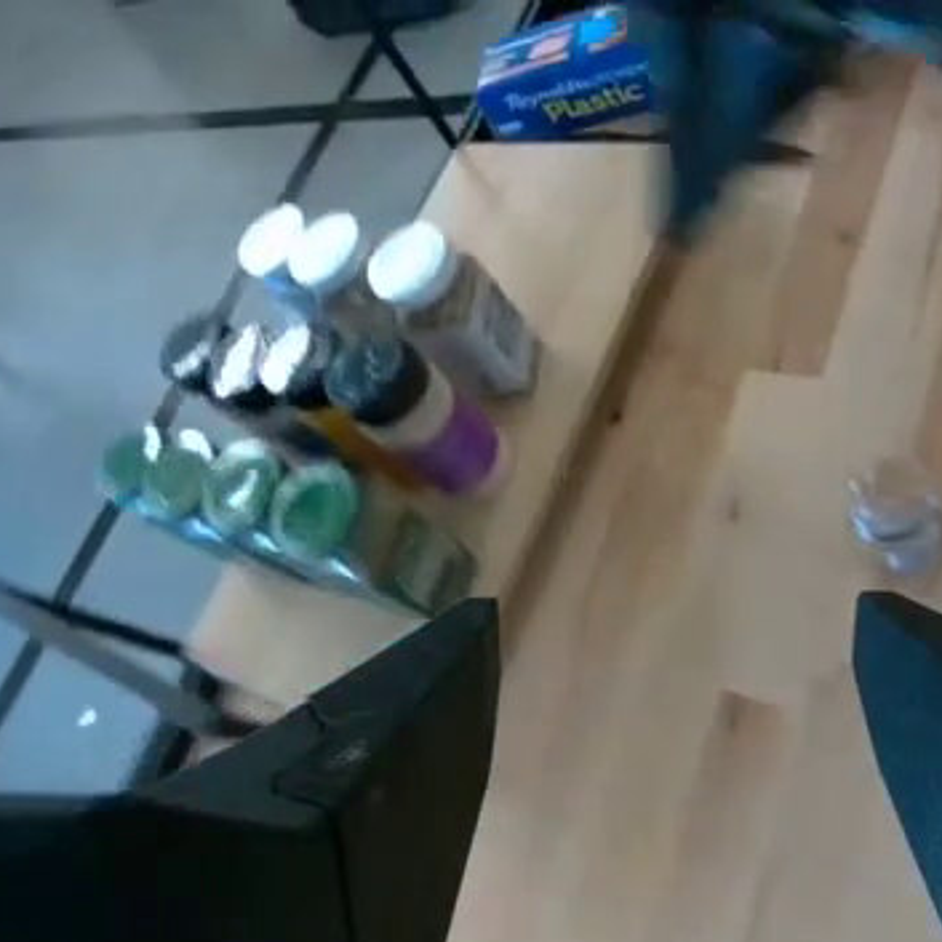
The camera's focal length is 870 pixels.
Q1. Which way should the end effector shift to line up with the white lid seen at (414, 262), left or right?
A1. Easy: left.

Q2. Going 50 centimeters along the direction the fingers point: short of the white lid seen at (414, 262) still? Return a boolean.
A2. False

